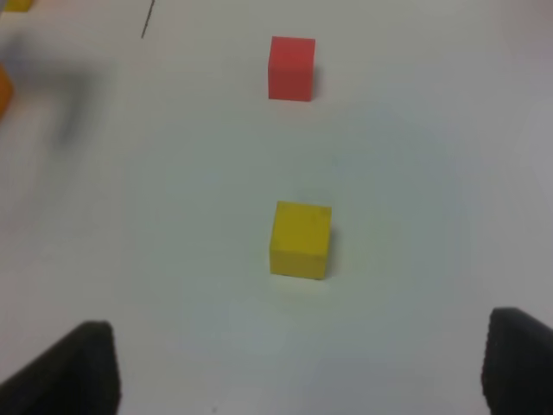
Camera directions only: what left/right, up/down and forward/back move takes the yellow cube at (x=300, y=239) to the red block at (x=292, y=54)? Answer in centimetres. left: 0.2 centimeters; up: 16.2 centimeters; forward: 11.3 centimeters
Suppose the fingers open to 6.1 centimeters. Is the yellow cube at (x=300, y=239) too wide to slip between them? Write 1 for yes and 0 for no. 0
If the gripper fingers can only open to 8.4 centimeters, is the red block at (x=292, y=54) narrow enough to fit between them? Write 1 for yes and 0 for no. 1
